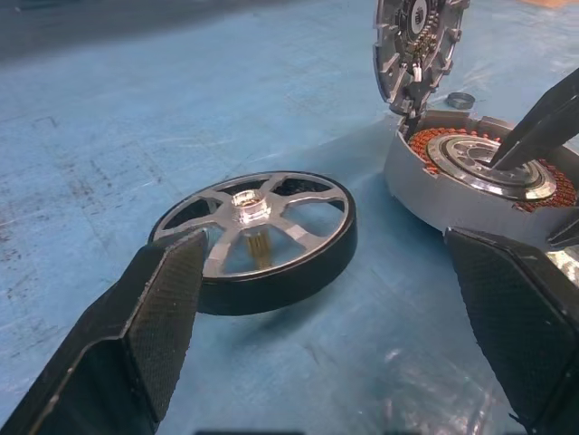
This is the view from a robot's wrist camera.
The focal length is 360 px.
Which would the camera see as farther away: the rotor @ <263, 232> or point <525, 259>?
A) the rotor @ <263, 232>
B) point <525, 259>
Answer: A
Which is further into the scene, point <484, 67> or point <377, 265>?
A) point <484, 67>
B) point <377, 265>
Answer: A
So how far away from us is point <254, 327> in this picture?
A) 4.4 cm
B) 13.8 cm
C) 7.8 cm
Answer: B
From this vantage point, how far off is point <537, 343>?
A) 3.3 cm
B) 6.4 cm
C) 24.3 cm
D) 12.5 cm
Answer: B
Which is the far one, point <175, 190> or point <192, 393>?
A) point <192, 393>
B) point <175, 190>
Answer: B
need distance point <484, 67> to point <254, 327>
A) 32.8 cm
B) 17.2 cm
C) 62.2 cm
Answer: A
